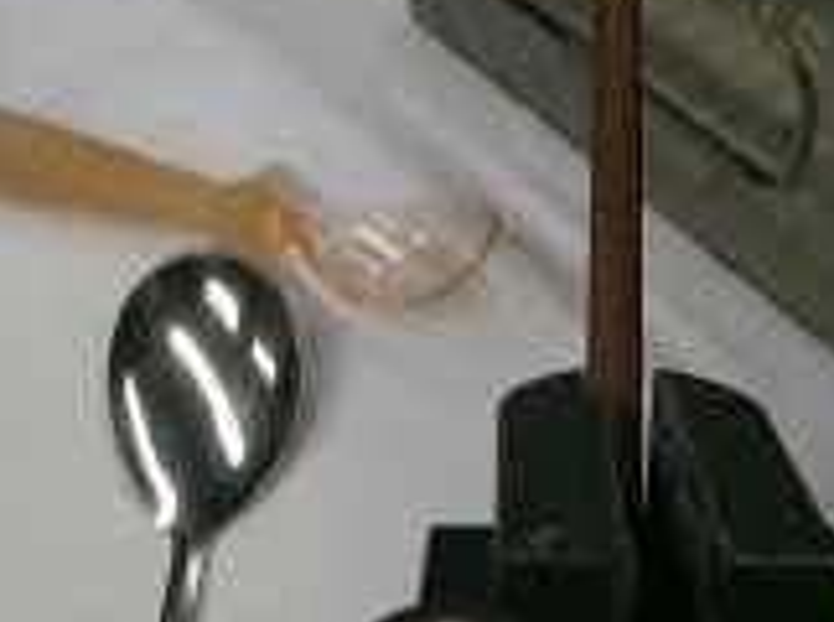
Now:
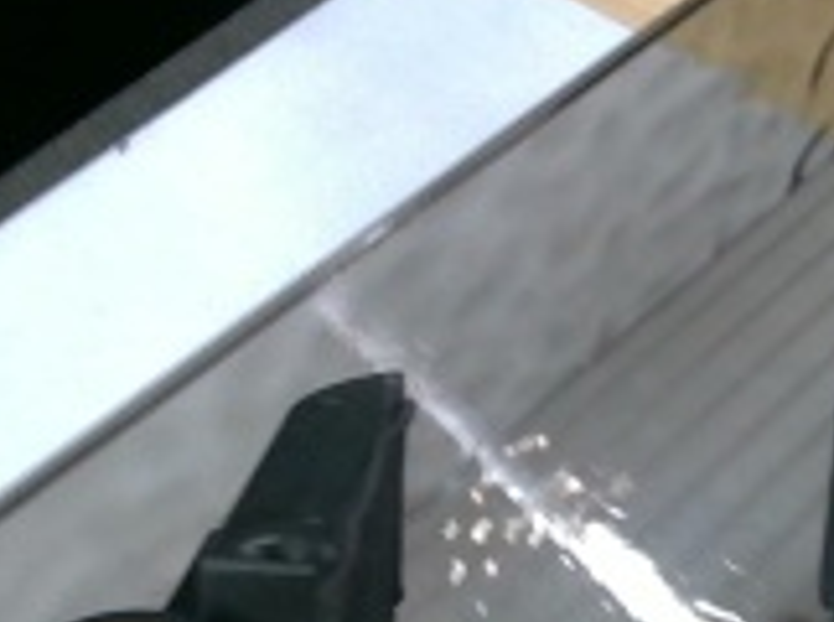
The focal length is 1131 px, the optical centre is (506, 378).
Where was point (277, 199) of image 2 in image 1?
out of view
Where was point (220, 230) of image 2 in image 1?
out of view
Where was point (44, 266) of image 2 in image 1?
out of view
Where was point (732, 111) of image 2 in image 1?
out of view
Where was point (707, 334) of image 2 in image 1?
out of view
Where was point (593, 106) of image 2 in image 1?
out of view
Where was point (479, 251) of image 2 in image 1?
out of view
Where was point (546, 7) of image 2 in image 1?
out of view
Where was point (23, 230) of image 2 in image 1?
out of view
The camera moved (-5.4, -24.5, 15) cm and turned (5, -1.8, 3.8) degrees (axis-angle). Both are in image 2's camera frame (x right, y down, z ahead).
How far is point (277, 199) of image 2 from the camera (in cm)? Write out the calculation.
In image 1: out of view, so can't triangulate
Estimated depth ≈ 29.9 cm
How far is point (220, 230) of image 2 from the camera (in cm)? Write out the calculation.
In image 1: out of view, so can't triangulate
Estimated depth ≈ 29.5 cm
